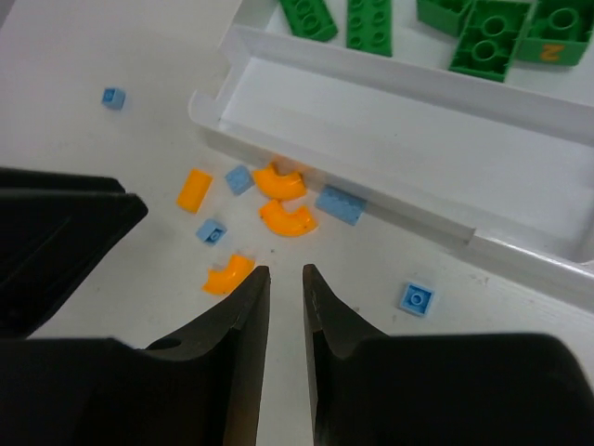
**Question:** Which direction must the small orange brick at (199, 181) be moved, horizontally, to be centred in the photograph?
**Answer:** right

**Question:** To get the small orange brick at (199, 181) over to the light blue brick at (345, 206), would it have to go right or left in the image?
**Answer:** right

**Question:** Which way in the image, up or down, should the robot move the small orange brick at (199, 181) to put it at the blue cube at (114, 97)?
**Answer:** up

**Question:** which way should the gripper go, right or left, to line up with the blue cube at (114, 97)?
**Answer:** left

